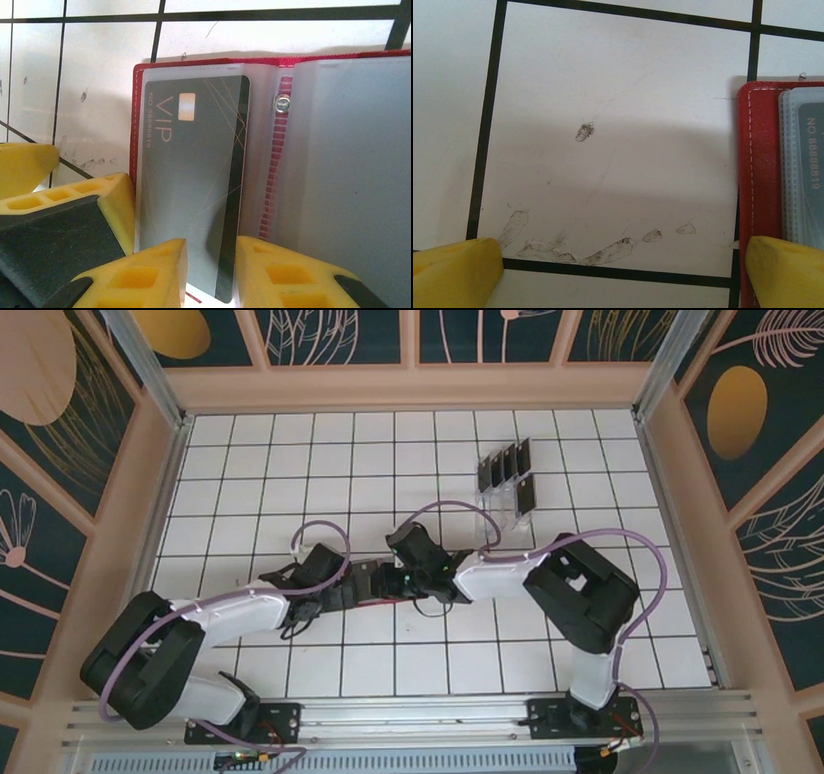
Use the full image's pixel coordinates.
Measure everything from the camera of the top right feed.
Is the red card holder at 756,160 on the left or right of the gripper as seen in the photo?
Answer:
Right
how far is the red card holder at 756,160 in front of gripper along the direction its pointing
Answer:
0.6 inches
